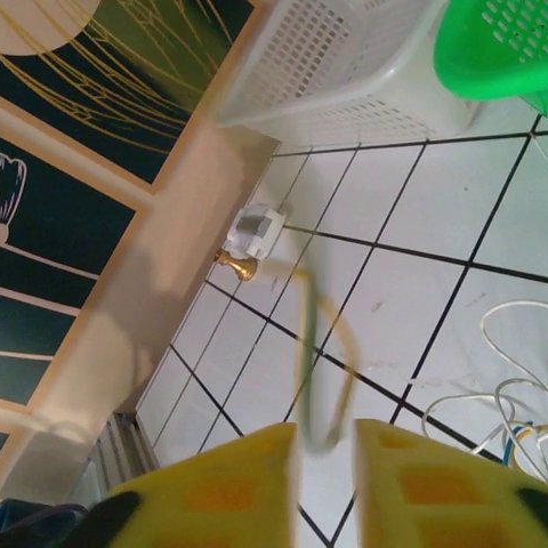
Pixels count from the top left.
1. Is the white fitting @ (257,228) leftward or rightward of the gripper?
left
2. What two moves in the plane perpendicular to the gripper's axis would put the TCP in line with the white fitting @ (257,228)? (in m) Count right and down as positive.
-0.070, 0.105
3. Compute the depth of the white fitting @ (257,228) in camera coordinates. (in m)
0.510
